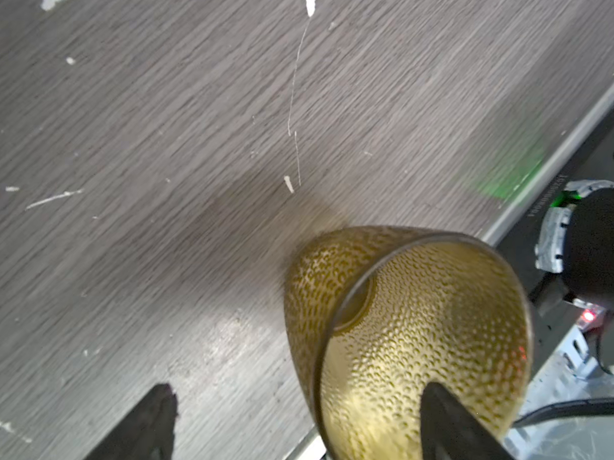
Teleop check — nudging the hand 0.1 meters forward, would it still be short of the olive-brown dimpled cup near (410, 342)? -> No
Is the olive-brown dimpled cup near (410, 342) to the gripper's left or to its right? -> Right
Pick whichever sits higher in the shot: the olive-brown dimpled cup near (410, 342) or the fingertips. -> The olive-brown dimpled cup near (410, 342)
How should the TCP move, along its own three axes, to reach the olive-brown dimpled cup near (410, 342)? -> Right 0.050 meters, then down 0.021 meters, then forward 0.042 meters
